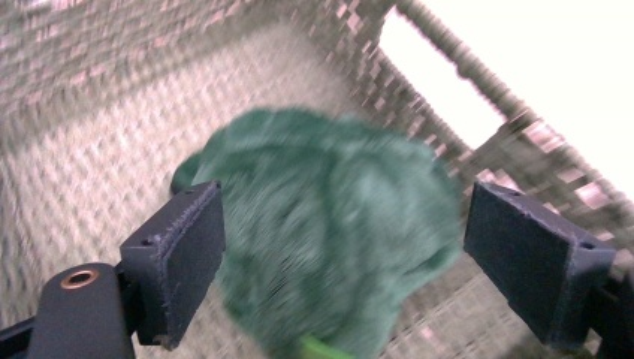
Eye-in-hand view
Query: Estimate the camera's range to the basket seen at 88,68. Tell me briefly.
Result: Approximately 0.263 m.
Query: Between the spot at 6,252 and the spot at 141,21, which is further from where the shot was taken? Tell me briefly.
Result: The farther one is the spot at 141,21.
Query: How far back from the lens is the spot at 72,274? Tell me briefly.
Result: The depth is 0.063 m.
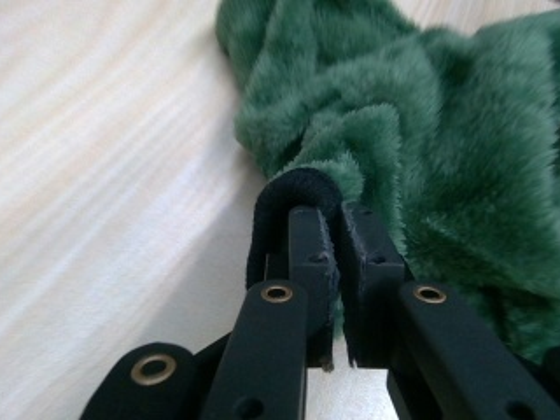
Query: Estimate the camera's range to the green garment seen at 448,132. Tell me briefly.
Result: Approximately 0.119 m.
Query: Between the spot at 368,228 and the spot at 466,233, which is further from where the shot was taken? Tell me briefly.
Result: The farther one is the spot at 466,233.
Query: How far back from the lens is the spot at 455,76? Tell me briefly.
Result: The depth is 0.123 m.
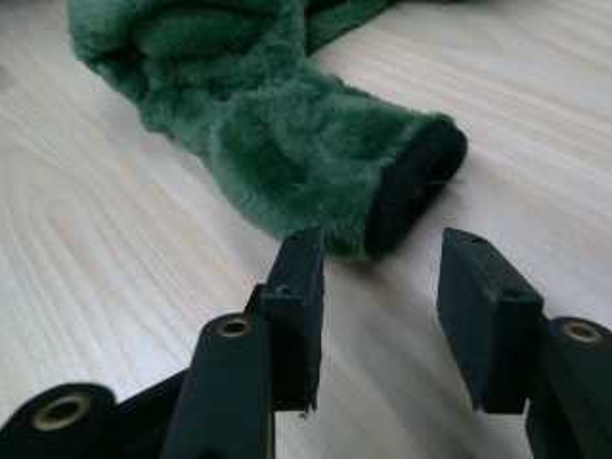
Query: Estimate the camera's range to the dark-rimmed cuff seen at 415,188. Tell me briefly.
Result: Approximately 0.107 m.
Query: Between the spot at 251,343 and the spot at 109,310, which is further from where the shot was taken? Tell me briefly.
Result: The farther one is the spot at 109,310.
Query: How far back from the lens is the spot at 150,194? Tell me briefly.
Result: The depth is 0.167 m.
